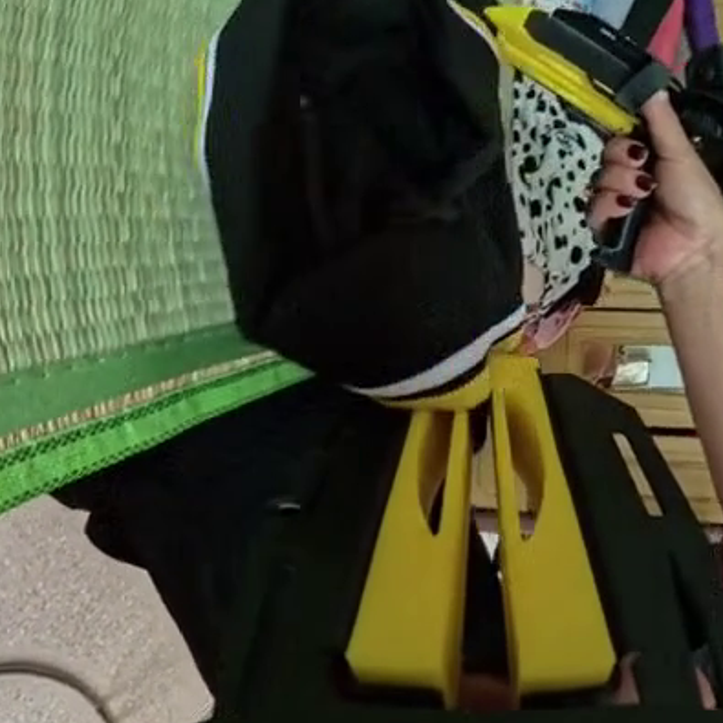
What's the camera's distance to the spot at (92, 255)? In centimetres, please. 20.8 centimetres
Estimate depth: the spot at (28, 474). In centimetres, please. 18.8 centimetres
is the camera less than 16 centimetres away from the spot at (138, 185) no
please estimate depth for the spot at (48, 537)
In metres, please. 0.820 metres
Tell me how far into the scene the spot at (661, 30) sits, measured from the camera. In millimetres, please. 1010 millimetres
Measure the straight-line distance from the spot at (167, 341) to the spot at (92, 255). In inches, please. 2.3 inches
